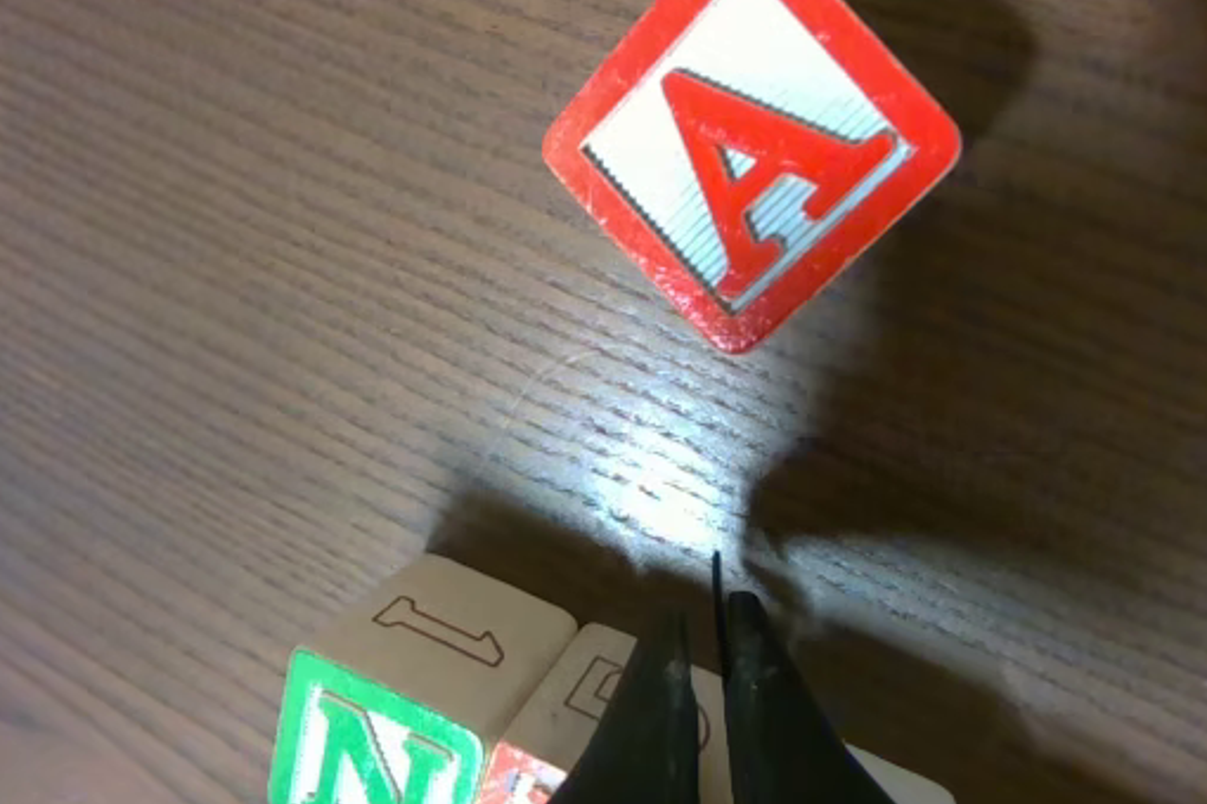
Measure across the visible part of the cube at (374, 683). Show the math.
True size: about 2.8 cm
Endpoints: (308, 643), (488, 751)
Size in pixels = sqrt((488 - 308)^2 + (751 - 643)^2) = 210 px
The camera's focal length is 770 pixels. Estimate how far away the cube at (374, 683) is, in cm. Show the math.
Distance from the camera = focal length * true size / size in pixels = 770 * 2.8 / 210 = 10.3 cm
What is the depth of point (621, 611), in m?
0.120
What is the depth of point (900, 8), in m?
0.093
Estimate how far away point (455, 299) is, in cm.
11.7
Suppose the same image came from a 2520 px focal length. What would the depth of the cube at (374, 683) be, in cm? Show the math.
Distance from the camera = focal length * true size / size in pixels = 2520 * 2.8 / 210 = 33.6 cm
